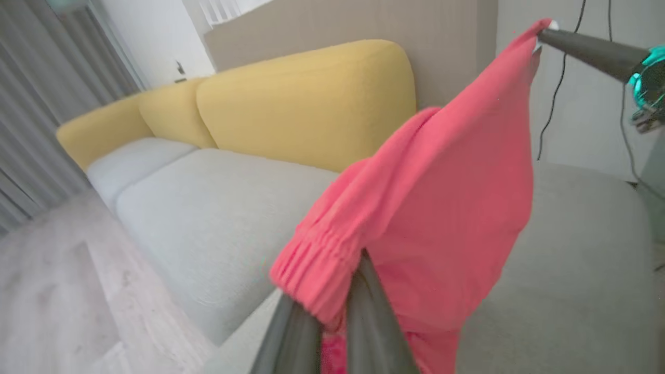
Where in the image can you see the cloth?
(447,197)

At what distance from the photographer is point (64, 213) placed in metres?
2.18

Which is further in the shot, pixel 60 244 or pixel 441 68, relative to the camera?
pixel 60 244

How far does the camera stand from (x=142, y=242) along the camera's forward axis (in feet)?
2.84

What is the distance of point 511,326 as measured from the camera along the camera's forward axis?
1.089ft

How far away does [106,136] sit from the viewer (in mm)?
2047

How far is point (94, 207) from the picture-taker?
2.09 metres

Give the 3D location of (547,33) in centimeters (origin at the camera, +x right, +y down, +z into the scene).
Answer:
(18.4, -14.2, 20.7)

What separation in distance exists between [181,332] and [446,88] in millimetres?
1265

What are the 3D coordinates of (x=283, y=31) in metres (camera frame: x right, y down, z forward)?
(-0.219, -0.749, 1.116)

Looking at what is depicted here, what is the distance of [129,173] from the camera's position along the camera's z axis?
142.3cm

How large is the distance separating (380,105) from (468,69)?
0.998ft

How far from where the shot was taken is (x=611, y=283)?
345mm

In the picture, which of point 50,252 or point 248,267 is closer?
point 248,267

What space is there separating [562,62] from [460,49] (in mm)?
358

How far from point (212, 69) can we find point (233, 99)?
73.8cm

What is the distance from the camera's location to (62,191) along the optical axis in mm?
2485

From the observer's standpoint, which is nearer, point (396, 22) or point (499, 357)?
point (499, 357)
